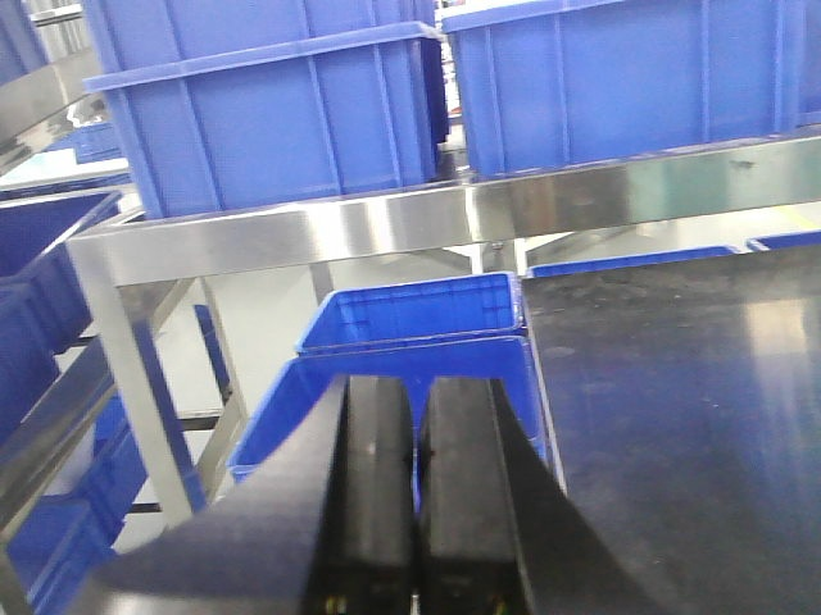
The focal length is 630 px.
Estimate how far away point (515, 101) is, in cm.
64.1
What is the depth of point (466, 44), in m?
0.627
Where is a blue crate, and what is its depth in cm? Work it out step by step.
Location: (583, 82)
Opposite edges: (461, 97), (803, 43)
Size in pixels = √((803 - 461)² + (97 - 43)²) = 346 px
Actual size ≈ 32.2 cm
Distance = focal length · actual size / size in pixels = 630 · 32.2 / 346 = 58.6 cm
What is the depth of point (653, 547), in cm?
29.7
